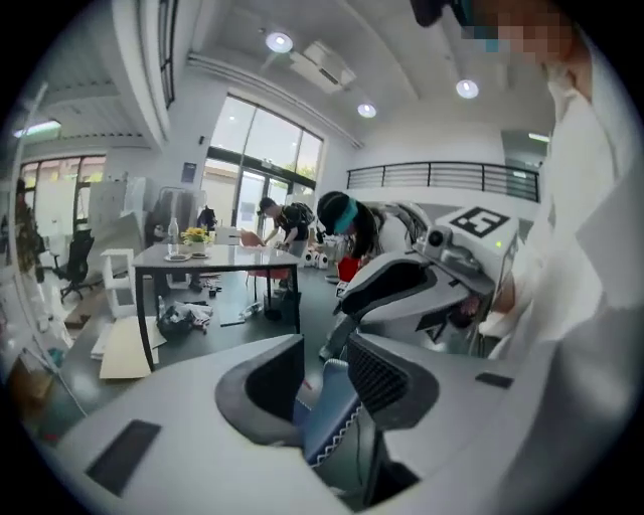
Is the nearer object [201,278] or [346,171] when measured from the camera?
[201,278]

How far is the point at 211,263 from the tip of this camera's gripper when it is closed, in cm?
92.8

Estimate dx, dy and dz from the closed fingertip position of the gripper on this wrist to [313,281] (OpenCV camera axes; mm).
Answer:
(-230, 413, 2936)

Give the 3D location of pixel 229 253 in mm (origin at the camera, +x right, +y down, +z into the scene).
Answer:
(-711, -32, 1037)

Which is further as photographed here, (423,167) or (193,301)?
(423,167)

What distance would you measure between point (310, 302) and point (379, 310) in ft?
6.98

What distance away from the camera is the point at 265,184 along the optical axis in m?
4.05

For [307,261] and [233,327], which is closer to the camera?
[233,327]

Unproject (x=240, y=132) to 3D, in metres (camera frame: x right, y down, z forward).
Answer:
(-2.254, -3.414, 3.093)

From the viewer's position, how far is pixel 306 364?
41.57 inches

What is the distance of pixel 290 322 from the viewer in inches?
59.31

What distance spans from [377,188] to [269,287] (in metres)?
4.71

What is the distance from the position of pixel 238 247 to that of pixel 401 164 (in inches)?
201.47

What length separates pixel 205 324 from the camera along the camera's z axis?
1179 mm

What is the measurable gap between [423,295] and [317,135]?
6152 millimetres

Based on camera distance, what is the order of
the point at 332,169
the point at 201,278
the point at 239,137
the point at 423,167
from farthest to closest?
the point at 332,169
the point at 423,167
the point at 239,137
the point at 201,278

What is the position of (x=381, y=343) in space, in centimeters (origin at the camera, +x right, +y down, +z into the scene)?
(3.6, 5.4, 8.5)

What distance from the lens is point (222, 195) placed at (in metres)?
3.38

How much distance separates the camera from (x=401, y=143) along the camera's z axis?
13.048 feet

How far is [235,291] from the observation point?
198.9 centimetres

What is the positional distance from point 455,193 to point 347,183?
12.490 feet

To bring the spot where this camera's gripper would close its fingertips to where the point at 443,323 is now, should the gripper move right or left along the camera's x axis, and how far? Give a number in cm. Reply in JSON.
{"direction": "right", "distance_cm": 9.6}

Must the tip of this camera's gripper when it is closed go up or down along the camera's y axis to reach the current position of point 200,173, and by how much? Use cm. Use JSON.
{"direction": "up", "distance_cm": 202.4}

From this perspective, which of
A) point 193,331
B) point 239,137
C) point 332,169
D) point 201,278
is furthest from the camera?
point 332,169

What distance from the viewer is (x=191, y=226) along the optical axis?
255.9 centimetres

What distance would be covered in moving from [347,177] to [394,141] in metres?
2.21

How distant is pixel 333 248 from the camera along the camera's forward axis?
5.38 m
